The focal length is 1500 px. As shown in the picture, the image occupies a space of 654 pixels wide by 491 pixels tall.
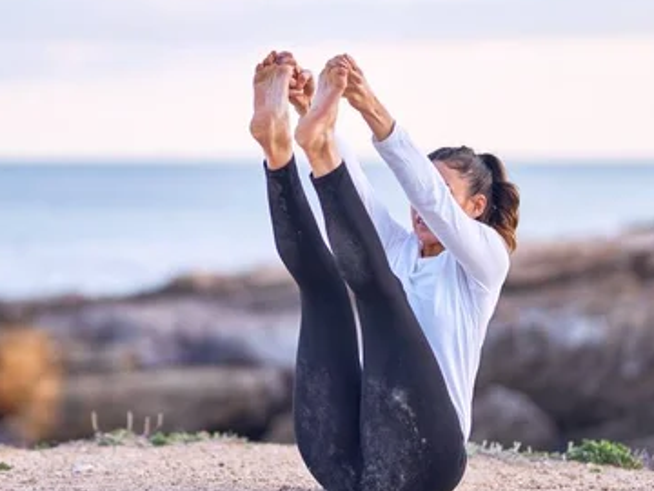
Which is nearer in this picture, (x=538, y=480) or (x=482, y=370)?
(x=538, y=480)

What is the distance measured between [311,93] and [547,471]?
3.20 meters

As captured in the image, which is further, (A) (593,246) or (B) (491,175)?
(A) (593,246)

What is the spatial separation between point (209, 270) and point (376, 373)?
21.8 m

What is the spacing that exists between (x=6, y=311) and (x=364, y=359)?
20509 mm

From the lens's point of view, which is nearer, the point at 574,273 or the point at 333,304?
the point at 333,304

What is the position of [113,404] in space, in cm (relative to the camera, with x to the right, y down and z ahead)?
(-285, 213, 2005)

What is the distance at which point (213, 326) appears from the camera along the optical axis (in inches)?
888

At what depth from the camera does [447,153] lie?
744 cm

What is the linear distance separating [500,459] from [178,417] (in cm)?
1007

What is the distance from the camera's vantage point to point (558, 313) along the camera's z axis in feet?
68.8

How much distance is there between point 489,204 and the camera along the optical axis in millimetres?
7384

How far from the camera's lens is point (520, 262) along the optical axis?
24470 millimetres

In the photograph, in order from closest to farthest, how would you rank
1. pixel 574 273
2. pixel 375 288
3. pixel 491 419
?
pixel 375 288, pixel 491 419, pixel 574 273

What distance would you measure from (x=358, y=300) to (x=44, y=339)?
17.1 m

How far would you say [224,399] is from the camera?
19889mm

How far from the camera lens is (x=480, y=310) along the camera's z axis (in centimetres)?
724

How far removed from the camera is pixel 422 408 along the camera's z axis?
690cm

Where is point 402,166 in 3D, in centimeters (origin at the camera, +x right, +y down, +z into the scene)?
(33, -35, 669)

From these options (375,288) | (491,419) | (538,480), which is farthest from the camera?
(491,419)

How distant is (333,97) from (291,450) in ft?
14.2

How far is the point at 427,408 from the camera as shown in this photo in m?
6.91

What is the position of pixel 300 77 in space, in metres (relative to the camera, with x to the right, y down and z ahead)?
(-0.13, -0.84, 7.50)
